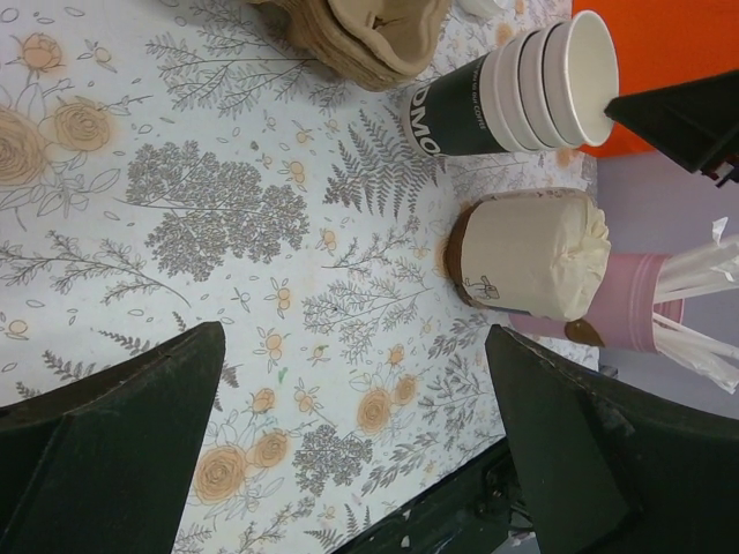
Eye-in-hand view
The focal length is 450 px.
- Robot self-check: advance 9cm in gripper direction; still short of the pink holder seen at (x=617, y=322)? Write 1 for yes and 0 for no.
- 1
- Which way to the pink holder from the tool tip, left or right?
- right
